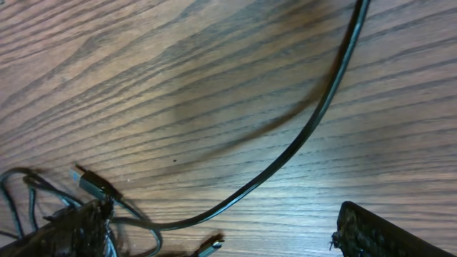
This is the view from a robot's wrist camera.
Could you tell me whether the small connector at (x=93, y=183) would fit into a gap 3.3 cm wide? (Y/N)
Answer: Y.
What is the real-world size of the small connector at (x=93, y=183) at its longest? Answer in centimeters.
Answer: Approximately 5.0 cm.
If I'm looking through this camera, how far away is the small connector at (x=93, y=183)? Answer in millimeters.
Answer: Approximately 190 mm.
